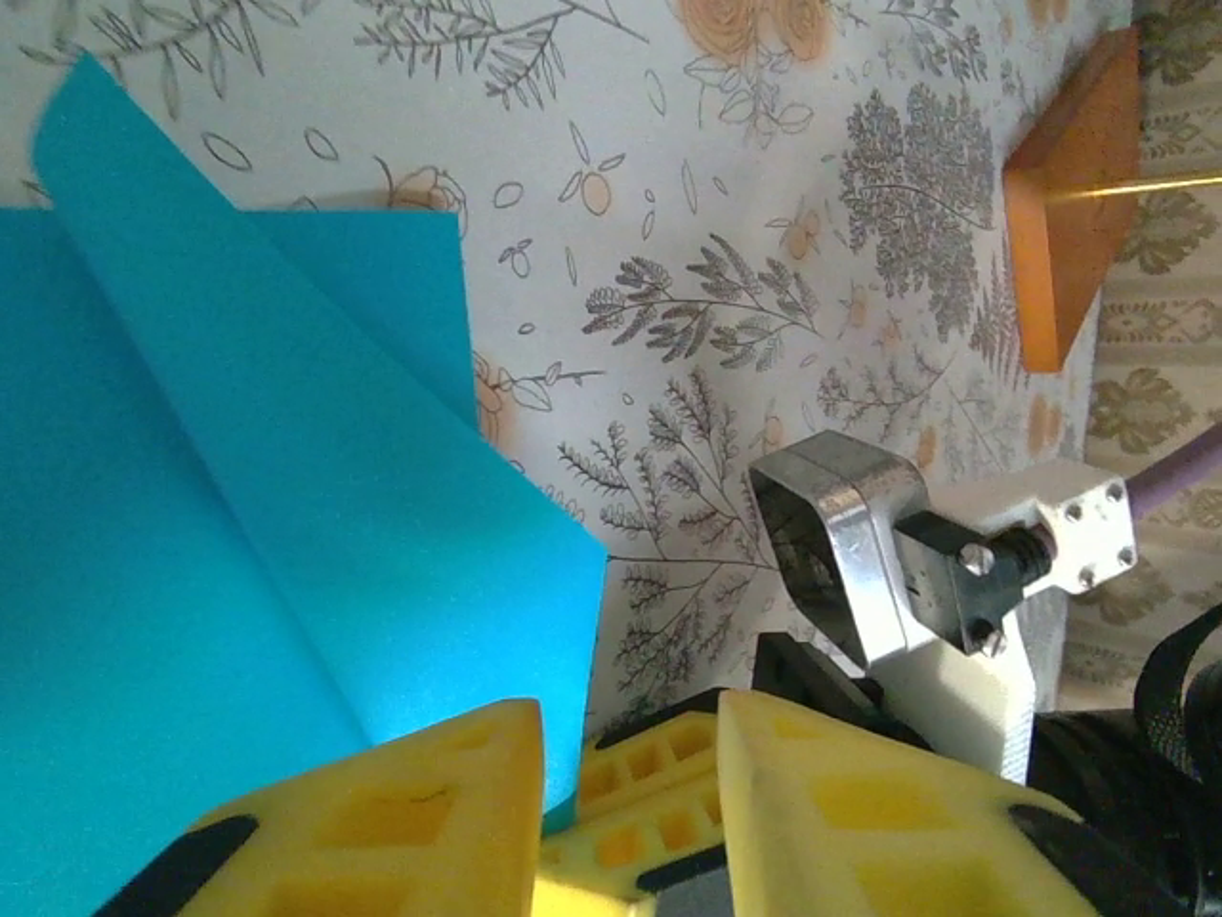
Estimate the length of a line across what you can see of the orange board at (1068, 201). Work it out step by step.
Physical span ≈ 17.6 cm
Edges: (1058, 369), (1076, 71)
Apparent span = √((1076 − 1058)² + (369 − 71)²) = 299 px
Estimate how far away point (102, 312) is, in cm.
10.4
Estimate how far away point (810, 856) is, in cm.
5.7
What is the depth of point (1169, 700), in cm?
17.8
